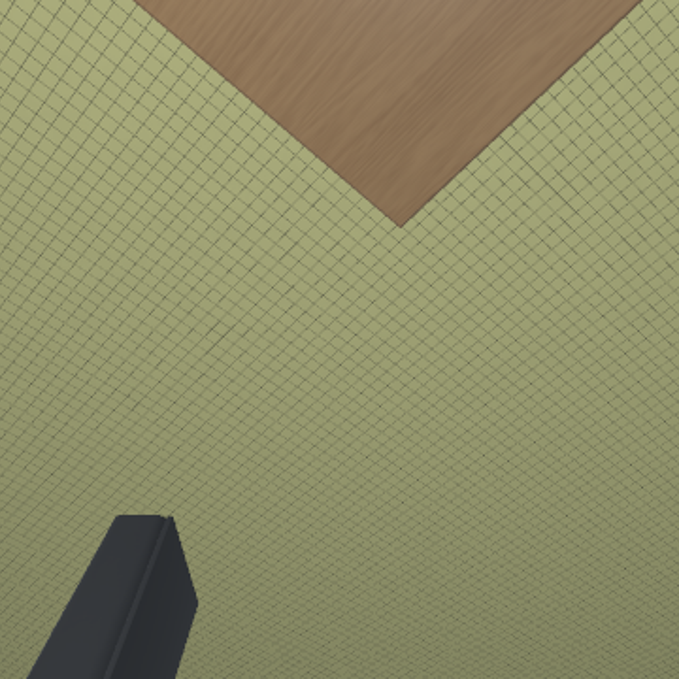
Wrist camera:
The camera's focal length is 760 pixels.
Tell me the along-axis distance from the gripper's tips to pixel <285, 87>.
29.6 cm
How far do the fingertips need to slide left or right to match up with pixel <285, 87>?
Left by 8.1 cm
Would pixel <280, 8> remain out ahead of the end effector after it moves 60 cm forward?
No
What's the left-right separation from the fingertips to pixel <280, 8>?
Left by 7.9 cm
